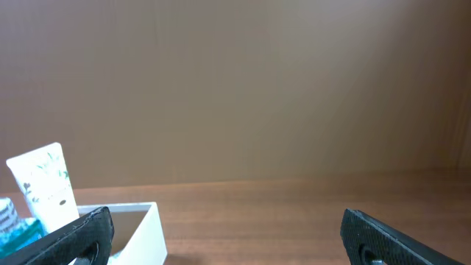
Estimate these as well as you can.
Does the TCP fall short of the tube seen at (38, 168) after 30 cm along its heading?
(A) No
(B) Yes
(A) No
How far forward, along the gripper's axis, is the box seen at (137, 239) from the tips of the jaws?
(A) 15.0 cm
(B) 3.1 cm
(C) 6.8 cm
(A) 15.0 cm
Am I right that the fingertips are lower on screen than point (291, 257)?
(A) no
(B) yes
(A) no
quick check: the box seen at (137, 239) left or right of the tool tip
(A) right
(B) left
(B) left
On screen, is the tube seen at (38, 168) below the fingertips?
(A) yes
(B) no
(B) no
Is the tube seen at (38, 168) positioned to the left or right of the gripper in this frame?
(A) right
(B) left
(B) left
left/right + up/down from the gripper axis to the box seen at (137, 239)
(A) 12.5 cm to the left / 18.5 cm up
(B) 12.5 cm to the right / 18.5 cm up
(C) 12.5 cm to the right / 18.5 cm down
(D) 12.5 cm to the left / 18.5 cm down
(D) 12.5 cm to the left / 18.5 cm down
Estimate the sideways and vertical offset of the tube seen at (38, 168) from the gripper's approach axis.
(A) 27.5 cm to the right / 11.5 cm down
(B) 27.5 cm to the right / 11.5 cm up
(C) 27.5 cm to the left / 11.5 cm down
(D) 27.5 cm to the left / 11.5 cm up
(C) 27.5 cm to the left / 11.5 cm down
